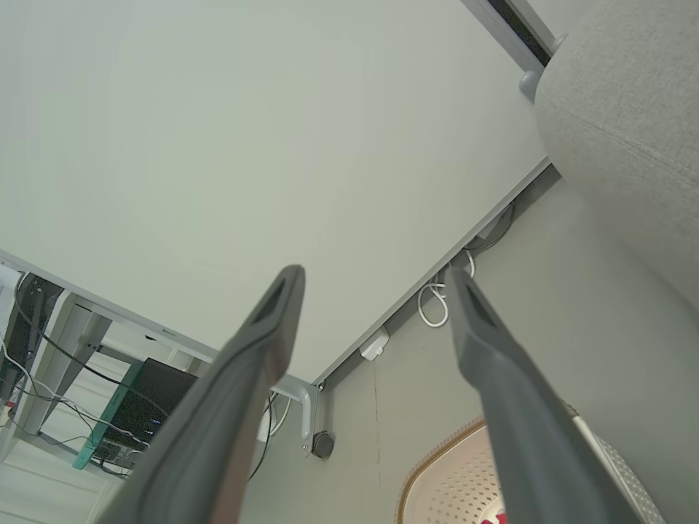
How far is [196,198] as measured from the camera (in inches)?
29.41

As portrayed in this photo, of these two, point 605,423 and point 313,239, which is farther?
point 313,239

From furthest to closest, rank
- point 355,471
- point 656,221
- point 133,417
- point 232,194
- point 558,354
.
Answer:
point 133,417
point 355,471
point 232,194
point 558,354
point 656,221

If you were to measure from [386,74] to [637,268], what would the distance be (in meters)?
0.524

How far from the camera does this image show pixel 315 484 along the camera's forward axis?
93.8 cm

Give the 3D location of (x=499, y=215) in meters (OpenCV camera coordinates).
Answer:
(0.360, -0.112, 0.834)

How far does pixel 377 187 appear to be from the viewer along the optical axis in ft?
2.421

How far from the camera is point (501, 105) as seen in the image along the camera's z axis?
2.132 feet

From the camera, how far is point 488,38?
1.935 ft

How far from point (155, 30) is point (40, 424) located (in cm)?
147.4

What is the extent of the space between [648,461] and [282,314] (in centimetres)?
52.8

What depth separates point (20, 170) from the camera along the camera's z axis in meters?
0.708

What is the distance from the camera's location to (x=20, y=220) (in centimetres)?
76.8

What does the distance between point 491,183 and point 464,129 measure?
132 mm

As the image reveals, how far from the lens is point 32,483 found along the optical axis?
81.14 inches

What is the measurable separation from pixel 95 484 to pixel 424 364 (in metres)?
2.411

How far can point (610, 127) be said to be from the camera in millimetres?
260

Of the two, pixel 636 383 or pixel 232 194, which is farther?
pixel 232 194

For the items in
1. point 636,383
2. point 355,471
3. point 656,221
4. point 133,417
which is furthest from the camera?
point 133,417

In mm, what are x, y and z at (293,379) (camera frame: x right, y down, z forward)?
(-162, 341, 1053)

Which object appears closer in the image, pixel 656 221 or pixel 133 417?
pixel 656 221

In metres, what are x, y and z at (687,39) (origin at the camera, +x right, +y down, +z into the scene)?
(0.226, -0.150, 0.208)

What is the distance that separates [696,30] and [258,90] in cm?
60.1
